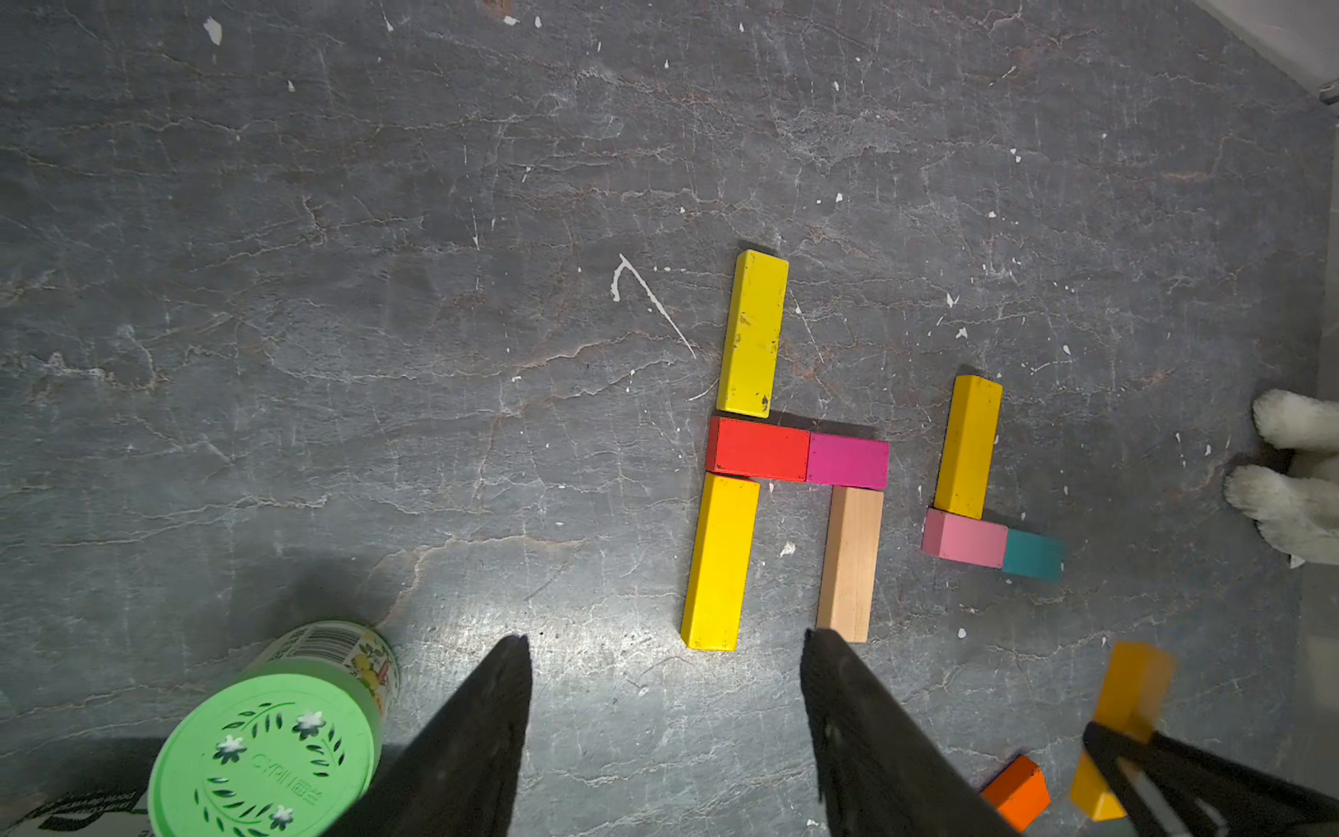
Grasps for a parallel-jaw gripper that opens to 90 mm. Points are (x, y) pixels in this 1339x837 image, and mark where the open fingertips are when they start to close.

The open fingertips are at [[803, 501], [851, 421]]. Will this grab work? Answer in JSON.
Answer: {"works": true}

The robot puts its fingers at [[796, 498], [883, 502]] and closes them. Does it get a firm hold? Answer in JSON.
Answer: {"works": true}

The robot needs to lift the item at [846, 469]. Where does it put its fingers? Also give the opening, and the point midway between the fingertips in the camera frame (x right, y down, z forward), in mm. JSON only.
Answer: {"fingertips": [[677, 527], [760, 533]], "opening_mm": 53, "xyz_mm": [31, 70, 274]}

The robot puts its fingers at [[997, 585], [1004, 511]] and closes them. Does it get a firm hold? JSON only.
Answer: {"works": true}

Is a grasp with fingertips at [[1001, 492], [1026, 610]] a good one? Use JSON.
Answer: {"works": true}

